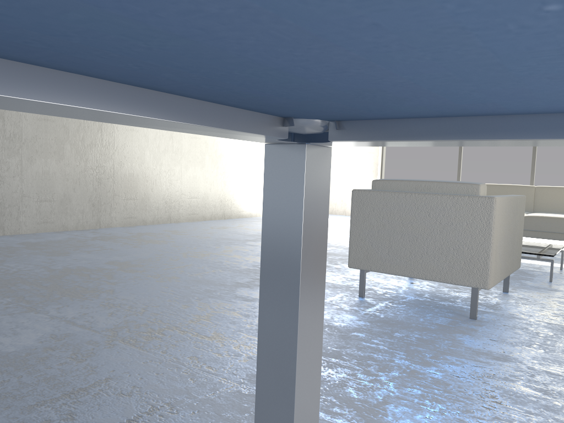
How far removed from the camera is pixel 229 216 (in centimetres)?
700

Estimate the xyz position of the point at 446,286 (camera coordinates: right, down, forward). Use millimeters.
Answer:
(1036, 470, 3077)

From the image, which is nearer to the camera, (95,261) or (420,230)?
(420,230)

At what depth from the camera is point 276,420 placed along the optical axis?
1.02m

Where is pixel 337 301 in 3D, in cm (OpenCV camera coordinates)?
(29, 48, 258)

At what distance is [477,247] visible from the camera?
2.31 metres

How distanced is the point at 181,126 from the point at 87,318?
5.47 ft

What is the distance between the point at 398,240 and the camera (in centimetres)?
254

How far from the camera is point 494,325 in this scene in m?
2.27

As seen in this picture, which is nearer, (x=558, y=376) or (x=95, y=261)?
(x=558, y=376)

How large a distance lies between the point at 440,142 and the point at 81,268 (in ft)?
9.38

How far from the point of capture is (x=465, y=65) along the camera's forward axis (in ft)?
1.39

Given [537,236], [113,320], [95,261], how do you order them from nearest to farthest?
1. [113,320]
2. [95,261]
3. [537,236]

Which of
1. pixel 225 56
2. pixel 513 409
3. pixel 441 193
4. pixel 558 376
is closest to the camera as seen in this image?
pixel 225 56

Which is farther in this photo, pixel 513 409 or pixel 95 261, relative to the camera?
pixel 95 261

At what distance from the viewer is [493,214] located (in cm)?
226

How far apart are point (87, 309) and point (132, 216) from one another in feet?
11.5

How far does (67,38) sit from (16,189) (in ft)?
15.6

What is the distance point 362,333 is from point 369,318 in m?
0.25

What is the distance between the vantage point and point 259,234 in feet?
17.4

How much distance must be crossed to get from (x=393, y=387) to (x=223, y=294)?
1277 millimetres

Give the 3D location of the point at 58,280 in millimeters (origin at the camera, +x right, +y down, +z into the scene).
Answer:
(-1283, 396, 2799)

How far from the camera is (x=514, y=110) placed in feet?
2.21
